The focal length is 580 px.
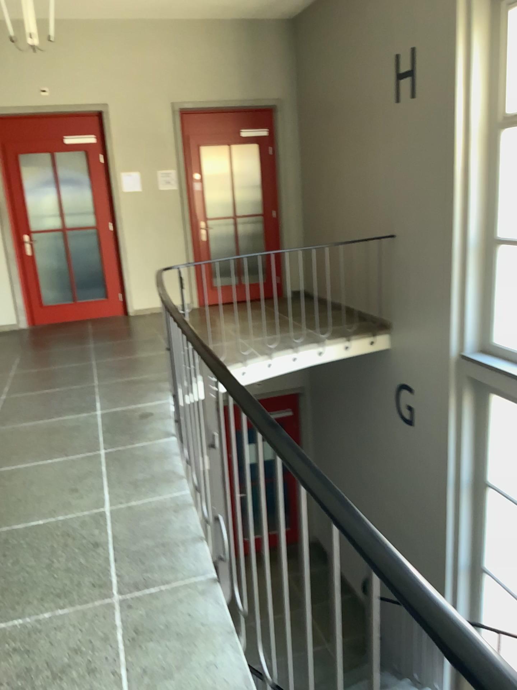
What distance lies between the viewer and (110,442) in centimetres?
350

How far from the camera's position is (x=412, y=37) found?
4.66 metres

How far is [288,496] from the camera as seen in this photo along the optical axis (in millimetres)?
1216

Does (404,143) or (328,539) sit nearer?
(328,539)

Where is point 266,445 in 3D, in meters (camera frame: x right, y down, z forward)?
(0.02, 0.23, 1.32)

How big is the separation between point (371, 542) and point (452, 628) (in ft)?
0.61

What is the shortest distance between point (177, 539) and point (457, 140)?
3.54 meters

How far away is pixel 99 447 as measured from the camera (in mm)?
3430

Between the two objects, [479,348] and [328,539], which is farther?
[479,348]

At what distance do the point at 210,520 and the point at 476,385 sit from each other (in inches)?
121

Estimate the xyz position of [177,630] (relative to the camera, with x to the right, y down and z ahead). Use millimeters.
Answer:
(-276, 970, 1952)

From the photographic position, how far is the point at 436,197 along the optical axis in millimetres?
4648

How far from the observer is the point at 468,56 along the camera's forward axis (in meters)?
4.22

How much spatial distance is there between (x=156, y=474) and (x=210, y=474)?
1.01 meters

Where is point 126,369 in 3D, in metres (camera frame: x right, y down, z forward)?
(-1.13, 0.22, 4.93)

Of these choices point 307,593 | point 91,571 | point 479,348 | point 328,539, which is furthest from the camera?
point 479,348

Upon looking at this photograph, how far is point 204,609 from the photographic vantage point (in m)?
2.05

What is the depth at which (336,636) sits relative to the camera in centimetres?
103

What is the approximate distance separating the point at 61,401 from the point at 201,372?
256cm

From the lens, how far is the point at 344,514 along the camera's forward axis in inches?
36.2

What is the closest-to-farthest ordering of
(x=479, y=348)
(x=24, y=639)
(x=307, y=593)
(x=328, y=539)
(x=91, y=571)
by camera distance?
(x=328, y=539)
(x=307, y=593)
(x=24, y=639)
(x=91, y=571)
(x=479, y=348)

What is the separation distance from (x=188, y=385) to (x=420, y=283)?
10.7ft
